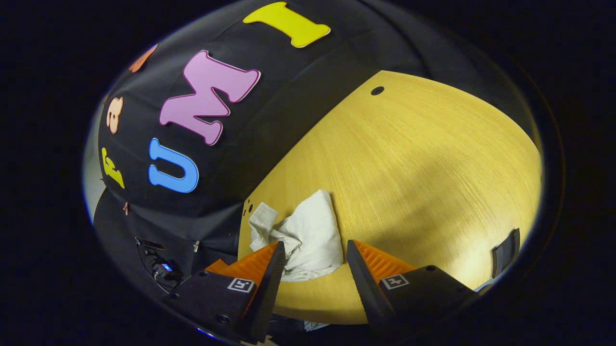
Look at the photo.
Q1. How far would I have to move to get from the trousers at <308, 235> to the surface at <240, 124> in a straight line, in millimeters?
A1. ~473 millimeters

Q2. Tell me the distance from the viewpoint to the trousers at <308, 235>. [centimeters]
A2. ~26.7 centimeters

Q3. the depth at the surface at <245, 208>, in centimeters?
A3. ~87.4 centimeters

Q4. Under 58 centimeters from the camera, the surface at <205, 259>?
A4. no

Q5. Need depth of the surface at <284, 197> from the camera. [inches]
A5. ~20.7 inches

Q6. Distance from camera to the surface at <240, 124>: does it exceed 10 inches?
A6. yes

